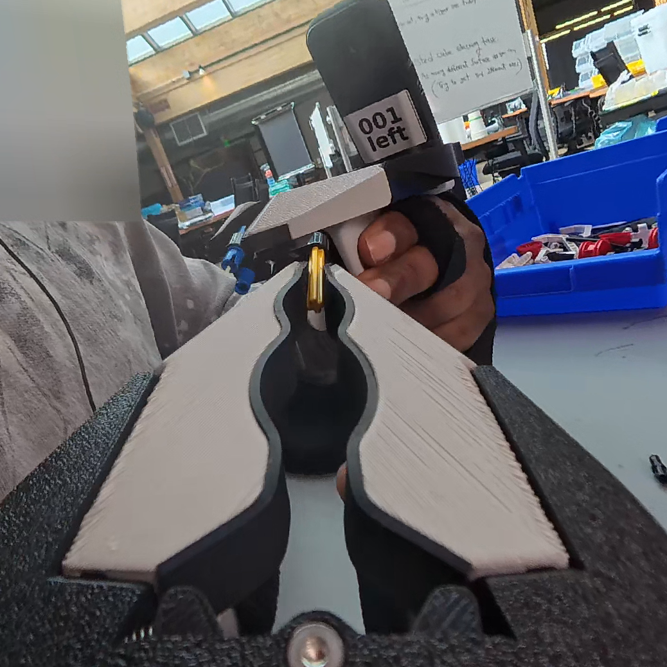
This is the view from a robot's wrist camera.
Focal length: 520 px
In the actual world, the spot at (305,241) is how far from the spot at (355,5)?
It comes to 0.152 m.
Work out how far the spot at (588,160) is from the camera's viewpoint.
0.641 m or so.
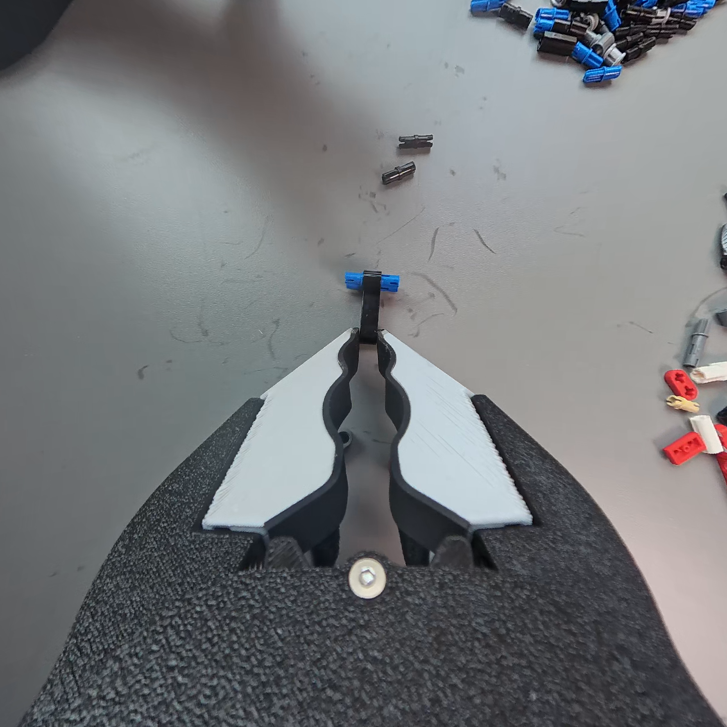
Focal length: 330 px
In the actual world, the spot at (90,219) is how far from the spot at (478,722)?
It comes to 0.217 m.
Work out how far the spot at (392,60) is from the camera's viewpoint.
0.165 m or so.
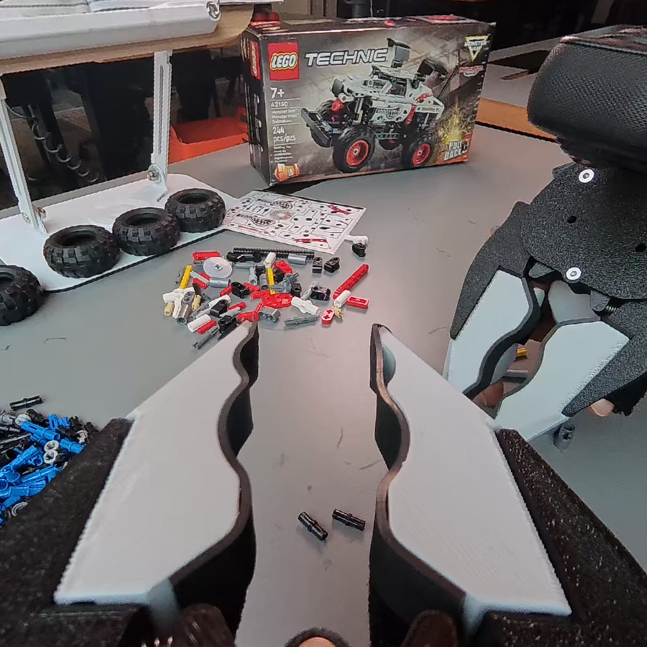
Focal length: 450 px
In the actual world, the spot at (62,30) is how far from the spot at (144,512)?
It comes to 0.356 m.
Work out how far the spot at (314,560) is from the camera's viewpoint.
0.193 m or so.
